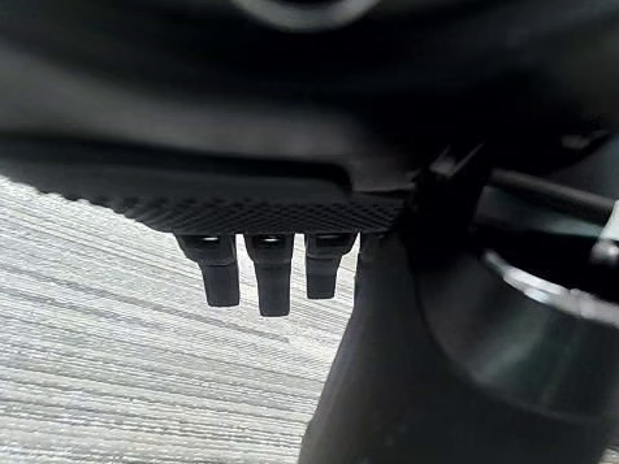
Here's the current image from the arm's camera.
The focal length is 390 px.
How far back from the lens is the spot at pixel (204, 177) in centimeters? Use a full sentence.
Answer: From the lens, the spot at pixel (204, 177) is about 6.6 cm away.
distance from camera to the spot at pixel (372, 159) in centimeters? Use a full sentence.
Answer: Measured from the camera, the spot at pixel (372, 159) is 6.3 cm away.
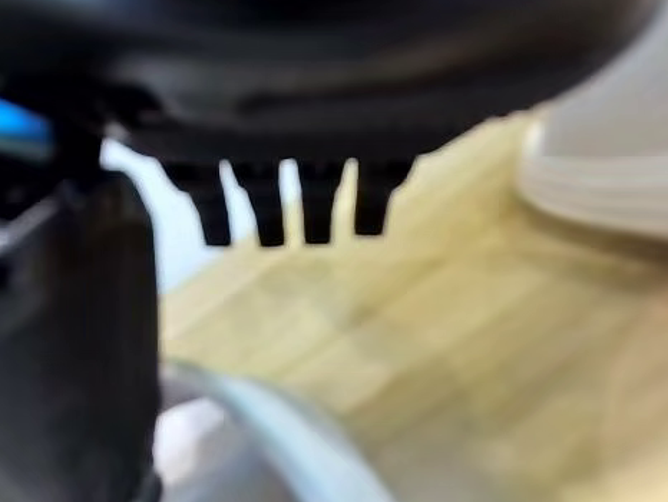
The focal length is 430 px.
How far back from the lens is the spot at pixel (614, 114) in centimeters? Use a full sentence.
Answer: From the lens, the spot at pixel (614, 114) is about 12.3 cm away.
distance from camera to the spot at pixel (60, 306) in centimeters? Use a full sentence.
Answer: Measured from the camera, the spot at pixel (60, 306) is 5.9 cm away.
